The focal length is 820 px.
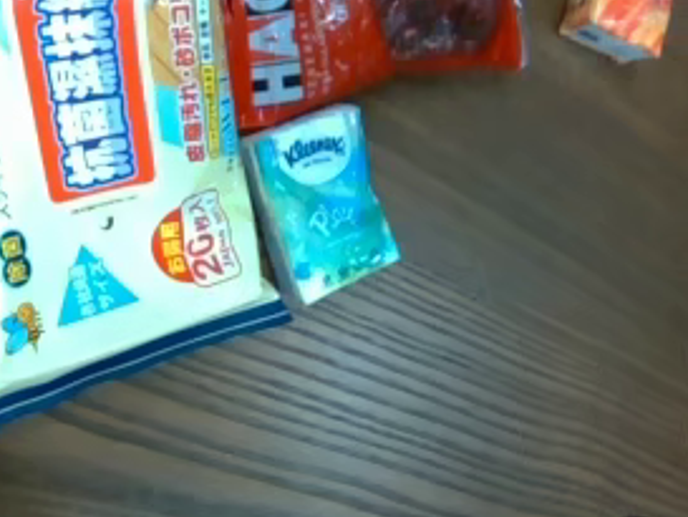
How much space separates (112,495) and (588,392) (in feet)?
0.941

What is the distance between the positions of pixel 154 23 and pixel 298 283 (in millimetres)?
118

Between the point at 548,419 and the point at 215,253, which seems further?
the point at 548,419

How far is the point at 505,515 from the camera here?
1.530ft

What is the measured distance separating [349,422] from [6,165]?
208 mm

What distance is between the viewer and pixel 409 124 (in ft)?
1.320

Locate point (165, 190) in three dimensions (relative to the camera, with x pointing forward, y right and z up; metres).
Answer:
(0.304, -0.068, 0.026)

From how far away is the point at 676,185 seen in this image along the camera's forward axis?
1.717ft

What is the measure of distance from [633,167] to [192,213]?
29.0 cm

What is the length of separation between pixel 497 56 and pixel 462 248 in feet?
0.309

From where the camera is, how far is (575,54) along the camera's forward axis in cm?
46.3

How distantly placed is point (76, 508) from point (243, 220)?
13.6 cm

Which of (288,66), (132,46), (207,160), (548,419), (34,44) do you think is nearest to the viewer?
(34,44)

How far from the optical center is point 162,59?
0.291m

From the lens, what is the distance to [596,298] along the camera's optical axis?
492 millimetres

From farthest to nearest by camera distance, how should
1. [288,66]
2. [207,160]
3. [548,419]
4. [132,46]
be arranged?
[548,419], [288,66], [207,160], [132,46]

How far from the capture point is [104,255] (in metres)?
0.292

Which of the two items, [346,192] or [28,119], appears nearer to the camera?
[28,119]

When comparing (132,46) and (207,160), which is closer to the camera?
(132,46)

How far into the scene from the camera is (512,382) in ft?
1.506

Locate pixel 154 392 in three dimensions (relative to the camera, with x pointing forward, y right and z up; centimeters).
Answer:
(33.6, -8.0, -5.6)

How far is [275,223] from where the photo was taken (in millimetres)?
332

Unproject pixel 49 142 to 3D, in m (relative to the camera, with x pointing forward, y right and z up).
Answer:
(0.273, -0.103, 0.041)
